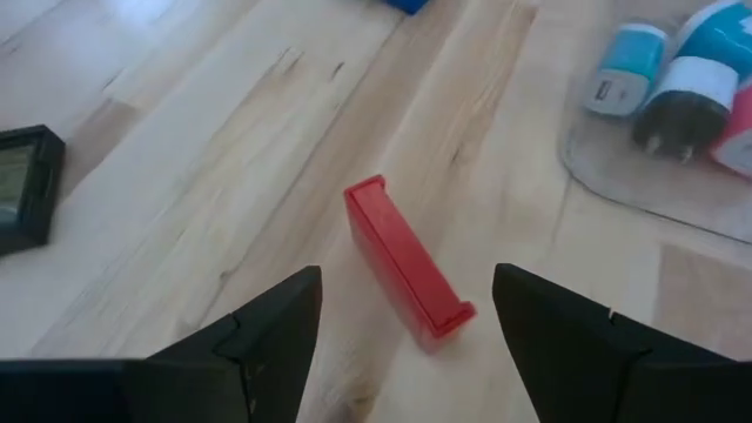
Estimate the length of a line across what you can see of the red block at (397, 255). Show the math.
True size: about 6.4 cm
Edges: (350, 188), (452, 333)
Size in the image = sqrt((452 - 350)^2 + (333 - 188)^2) = 177 px
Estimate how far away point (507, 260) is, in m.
0.167
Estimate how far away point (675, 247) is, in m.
0.170
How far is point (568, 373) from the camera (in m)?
0.073
